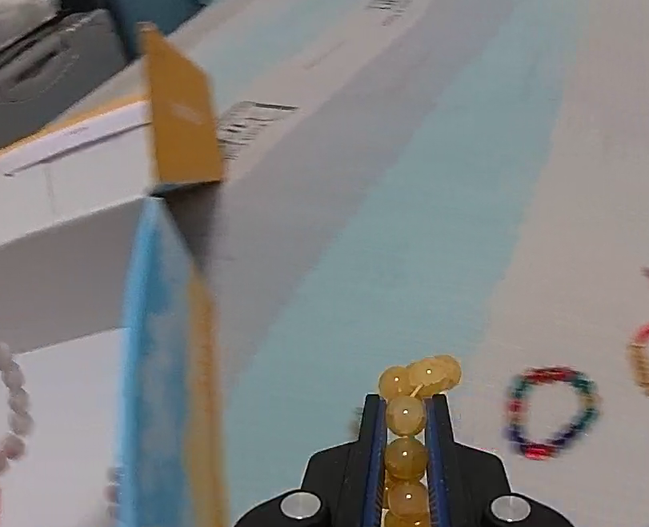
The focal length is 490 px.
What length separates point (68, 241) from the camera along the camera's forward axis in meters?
0.327

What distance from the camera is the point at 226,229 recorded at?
46.7cm

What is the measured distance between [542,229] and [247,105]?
0.448m

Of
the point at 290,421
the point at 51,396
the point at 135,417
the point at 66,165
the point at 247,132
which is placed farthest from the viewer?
the point at 247,132

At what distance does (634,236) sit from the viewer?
0.367 metres

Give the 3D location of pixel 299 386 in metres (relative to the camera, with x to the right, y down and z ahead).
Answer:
(-0.018, 0.084, 0.330)

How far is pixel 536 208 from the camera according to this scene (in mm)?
415

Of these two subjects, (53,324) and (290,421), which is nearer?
(290,421)

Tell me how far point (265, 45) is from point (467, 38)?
35.1 cm

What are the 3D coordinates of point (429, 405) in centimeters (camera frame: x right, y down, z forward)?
(2.4, 3.4, 11.2)

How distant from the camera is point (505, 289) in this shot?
1.156ft

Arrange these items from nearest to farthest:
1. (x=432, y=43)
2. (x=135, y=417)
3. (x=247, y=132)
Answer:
(x=135, y=417), (x=247, y=132), (x=432, y=43)

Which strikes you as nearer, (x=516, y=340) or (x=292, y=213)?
(x=516, y=340)

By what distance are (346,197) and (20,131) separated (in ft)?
2.446

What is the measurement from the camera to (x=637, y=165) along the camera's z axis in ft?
1.438

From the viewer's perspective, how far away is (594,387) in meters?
0.279

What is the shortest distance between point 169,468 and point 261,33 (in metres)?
0.832

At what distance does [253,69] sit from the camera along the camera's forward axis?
759 mm

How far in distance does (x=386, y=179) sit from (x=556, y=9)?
1.931ft

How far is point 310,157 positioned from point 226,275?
183 mm

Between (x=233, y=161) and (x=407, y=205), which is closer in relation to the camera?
(x=407, y=205)

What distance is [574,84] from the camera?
572mm

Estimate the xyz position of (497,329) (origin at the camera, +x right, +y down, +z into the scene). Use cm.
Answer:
(12.1, 4.6, 33.0)
